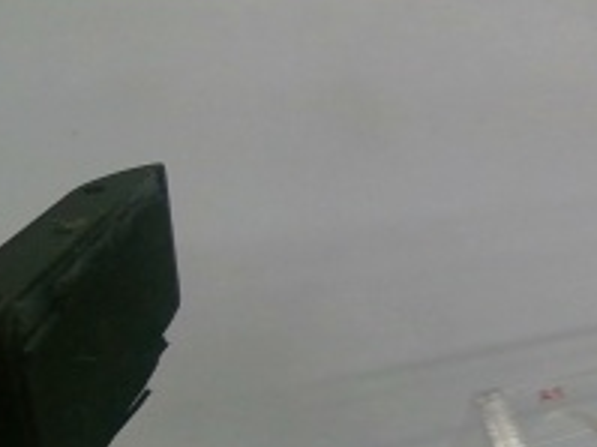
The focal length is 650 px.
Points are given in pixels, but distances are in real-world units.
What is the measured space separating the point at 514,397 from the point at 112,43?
0.882 ft

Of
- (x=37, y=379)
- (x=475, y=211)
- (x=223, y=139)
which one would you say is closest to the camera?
(x=37, y=379)

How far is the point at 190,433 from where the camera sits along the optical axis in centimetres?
20.1

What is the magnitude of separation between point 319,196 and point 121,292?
7.28 inches

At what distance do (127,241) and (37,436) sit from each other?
0.078 feet

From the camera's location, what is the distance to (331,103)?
30.0 cm

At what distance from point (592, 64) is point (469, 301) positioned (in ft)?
0.568

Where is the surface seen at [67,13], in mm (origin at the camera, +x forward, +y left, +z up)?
(344, 116, 107)

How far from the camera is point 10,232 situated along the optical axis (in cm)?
25.1

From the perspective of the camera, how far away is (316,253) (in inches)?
9.61

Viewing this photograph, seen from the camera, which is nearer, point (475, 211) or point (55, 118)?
point (475, 211)

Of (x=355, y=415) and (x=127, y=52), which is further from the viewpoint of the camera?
(x=127, y=52)

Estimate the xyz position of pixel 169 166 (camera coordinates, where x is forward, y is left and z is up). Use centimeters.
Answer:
(27.4, 5.1, 2.4)

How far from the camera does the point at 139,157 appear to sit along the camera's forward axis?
0.277 metres

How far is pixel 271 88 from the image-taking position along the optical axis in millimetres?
307

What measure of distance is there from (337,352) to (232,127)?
11.8 centimetres

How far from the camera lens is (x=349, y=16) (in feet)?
1.139

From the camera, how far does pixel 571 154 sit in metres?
0.278

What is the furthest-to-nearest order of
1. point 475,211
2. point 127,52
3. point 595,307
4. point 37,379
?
point 127,52 > point 475,211 > point 595,307 > point 37,379

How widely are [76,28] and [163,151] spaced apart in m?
0.104

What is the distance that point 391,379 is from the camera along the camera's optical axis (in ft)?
0.689

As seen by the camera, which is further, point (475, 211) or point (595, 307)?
point (475, 211)

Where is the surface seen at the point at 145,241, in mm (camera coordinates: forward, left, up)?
(87, 19, -2)
